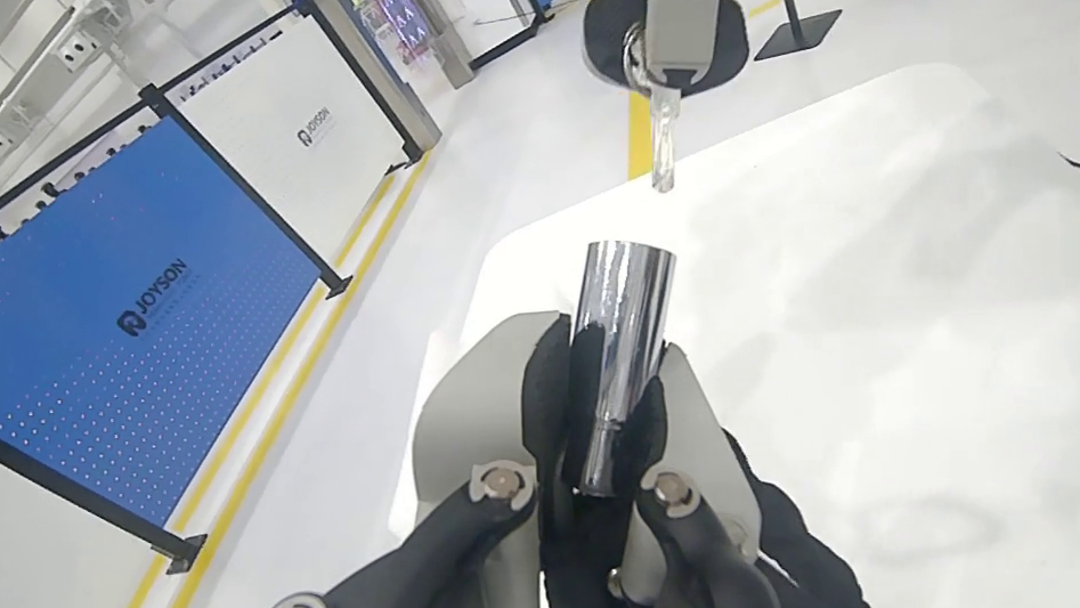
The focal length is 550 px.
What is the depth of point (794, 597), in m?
0.08
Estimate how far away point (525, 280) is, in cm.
69.0
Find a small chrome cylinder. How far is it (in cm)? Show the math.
Location: (617, 343)
Opposite edges: (597, 495), (632, 243)
Span in the image = sqrt((632 - 597)^2 + (495 - 243)^2) = 254 px
Physical span ≈ 5.1 cm
Distance from the camera = focal length * physical span / span in the image = 550 * 5.1 / 254 = 11.0 cm
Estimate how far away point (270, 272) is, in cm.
257.0
